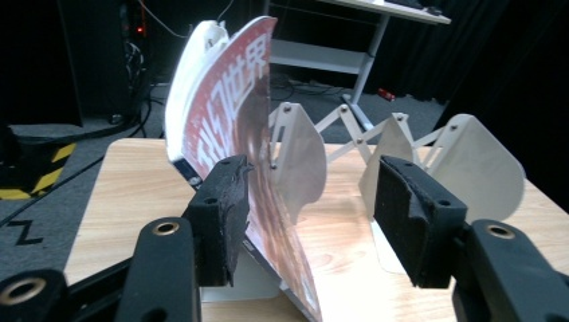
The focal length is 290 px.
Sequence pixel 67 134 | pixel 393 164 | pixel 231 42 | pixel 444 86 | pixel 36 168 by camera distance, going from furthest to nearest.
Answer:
pixel 444 86
pixel 67 134
pixel 36 168
pixel 231 42
pixel 393 164

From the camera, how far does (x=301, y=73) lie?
7.611 feet

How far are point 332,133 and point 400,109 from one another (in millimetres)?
825

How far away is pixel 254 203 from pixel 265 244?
0.121ft

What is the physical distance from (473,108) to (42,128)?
79.57 inches

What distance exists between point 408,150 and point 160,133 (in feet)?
4.558

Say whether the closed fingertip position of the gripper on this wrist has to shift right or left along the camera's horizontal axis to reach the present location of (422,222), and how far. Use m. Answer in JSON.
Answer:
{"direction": "right", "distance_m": 0.025}

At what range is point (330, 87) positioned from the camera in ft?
7.990

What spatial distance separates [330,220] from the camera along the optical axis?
1.370 ft

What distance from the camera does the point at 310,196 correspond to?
12.63 inches

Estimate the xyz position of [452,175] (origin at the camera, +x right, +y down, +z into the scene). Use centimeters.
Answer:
(22.9, 1.9, 39.5)

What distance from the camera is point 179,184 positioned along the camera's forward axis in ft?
1.348

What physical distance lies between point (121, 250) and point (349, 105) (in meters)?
2.027

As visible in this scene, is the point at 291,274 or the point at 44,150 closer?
the point at 291,274

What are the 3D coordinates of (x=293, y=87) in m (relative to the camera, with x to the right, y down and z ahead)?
(0.067, -0.579, 2.292)

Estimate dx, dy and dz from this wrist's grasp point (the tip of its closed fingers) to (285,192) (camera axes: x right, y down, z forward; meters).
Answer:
(-0.009, 0.034, 0.274)

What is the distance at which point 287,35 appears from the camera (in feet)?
6.757

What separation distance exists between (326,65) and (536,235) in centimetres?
156.9

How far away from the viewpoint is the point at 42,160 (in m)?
1.172

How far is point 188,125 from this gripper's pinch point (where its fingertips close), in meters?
0.072

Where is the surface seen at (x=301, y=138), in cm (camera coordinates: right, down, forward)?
(1.9, -2.6, 33.9)

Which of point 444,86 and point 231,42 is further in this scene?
point 444,86

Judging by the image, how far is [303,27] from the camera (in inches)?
80.25

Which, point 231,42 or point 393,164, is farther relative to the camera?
point 231,42

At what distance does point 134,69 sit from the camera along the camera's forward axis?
4.993 ft

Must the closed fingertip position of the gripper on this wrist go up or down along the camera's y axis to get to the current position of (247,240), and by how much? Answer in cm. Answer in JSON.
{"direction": "down", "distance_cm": 3.9}

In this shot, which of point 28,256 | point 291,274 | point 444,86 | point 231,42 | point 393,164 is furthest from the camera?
point 444,86
